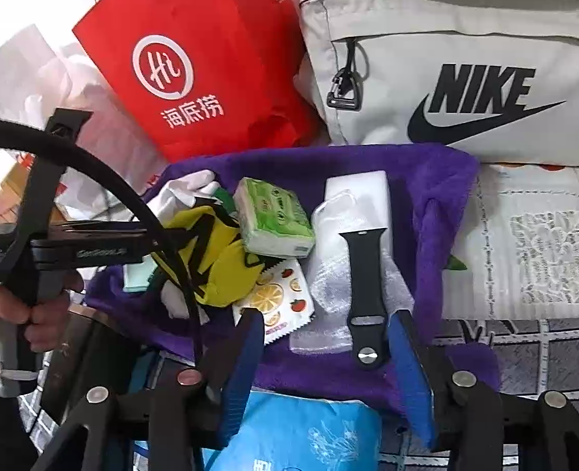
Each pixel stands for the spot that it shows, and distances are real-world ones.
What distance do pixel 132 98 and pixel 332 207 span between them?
30.2cm

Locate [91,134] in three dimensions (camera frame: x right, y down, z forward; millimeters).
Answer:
(-286, -141, 375)

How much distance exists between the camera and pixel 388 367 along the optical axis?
0.556 feet

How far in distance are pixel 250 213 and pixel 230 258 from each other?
3.9cm

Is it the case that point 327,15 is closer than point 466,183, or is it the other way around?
point 466,183

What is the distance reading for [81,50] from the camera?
0.43 meters

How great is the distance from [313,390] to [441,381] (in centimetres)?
10.8

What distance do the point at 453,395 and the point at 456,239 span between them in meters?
0.18

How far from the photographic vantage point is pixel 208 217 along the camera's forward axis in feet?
0.94

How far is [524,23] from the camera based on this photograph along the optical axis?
160 millimetres

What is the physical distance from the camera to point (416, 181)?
0.23 m

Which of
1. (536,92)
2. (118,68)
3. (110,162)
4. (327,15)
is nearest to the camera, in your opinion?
(536,92)

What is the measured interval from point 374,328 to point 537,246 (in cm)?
14.4

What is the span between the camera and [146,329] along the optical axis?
9.59 inches

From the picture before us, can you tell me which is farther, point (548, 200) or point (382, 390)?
point (548, 200)

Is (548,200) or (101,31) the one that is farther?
(101,31)

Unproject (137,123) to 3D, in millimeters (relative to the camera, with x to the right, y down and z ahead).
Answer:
(-236, -167, 427)

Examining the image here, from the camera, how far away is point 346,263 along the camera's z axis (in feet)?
0.70

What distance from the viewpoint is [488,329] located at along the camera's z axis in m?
0.17

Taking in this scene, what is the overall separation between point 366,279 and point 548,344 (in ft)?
0.43

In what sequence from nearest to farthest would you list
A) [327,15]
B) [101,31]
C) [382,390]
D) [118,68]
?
1. [382,390]
2. [327,15]
3. [101,31]
4. [118,68]

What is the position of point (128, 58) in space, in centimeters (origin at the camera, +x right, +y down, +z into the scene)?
(-19.1, -19.9, 29.2)

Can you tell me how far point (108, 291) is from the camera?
1.025 ft
